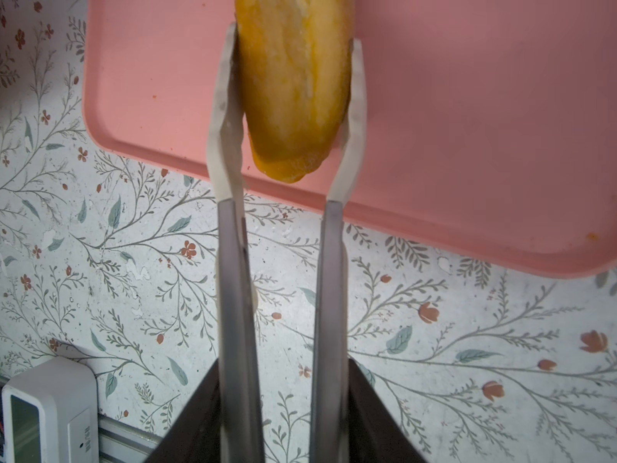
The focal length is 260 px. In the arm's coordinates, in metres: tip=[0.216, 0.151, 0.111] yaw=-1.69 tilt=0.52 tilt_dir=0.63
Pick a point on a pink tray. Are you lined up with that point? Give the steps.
Pink tray: at (510, 172)
Going straight down, the gripper lands at: (283, 373)
Gap right in the picture ≈ 0.098 m
Gap up in the picture ≈ 0.072 m
Picture right, in the arm's axes = (cos(yaw), sin(yaw)) = (cos(-1.69), sin(-1.69)) = (-0.119, -0.993)
Picture up, in the arm's axes = (-sin(yaw), cos(yaw)) = (0.993, -0.119)
Move = gap right × picture right + gap up × picture up = 0.098 × (-0.119, -0.993) + 0.072 × (0.993, -0.119) = (0.060, -0.106) m
Target = tip + move = (0.216, 0.151) + (0.060, -0.106) = (0.276, 0.045) m
Distance to move = √(0.060² + (-0.106)²) = 0.122 m
Lined up (within 0.02 m)? 0.122 ≥ 0.02, so no
